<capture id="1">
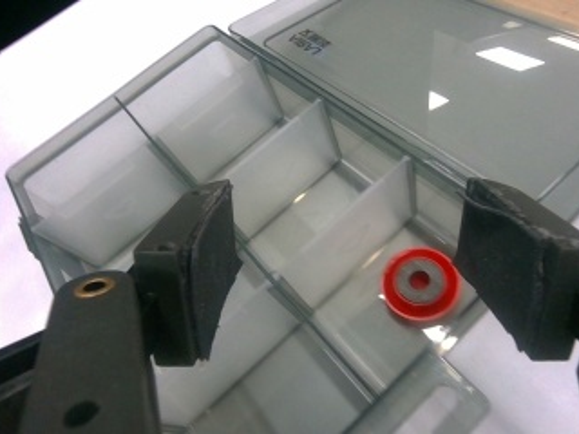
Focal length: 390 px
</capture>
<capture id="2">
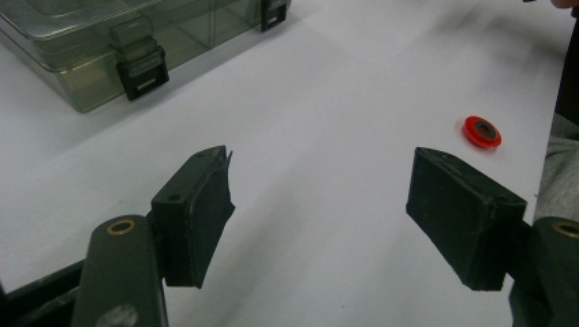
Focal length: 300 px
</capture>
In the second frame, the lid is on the left.
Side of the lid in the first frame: right.
